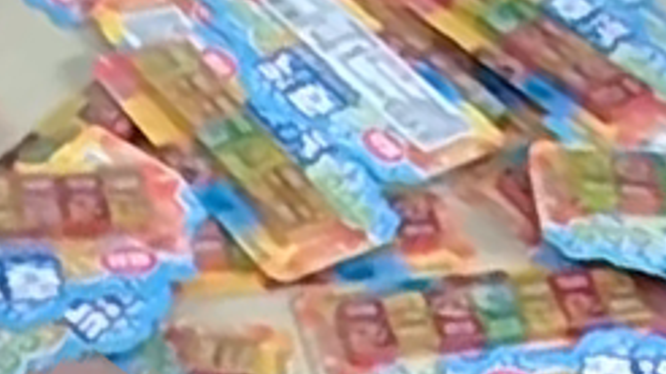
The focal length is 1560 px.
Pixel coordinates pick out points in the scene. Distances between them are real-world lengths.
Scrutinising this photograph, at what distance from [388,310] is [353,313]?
0.013m

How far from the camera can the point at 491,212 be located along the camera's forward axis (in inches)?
25.29

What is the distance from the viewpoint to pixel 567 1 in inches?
28.41

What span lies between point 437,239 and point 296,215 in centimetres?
5.9

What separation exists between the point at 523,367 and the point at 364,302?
0.206 ft

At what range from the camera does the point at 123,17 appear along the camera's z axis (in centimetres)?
68.8

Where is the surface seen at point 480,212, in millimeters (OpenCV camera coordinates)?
(60, 10, 639)

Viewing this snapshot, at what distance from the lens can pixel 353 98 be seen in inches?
26.13

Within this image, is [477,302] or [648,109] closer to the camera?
[477,302]

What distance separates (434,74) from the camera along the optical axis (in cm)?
68.4

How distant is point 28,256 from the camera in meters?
0.561

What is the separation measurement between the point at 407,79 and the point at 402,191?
0.070 metres

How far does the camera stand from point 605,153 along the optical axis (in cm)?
62.5

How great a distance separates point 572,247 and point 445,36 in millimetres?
138

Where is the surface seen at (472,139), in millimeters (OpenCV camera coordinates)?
(58, -20, 654)

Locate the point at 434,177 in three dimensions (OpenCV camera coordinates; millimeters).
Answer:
(41, -4, 638)

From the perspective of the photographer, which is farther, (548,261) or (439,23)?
(439,23)

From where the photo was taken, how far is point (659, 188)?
0.620m

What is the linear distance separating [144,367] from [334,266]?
3.41 inches

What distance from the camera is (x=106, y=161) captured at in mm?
608

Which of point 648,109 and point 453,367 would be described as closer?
point 453,367
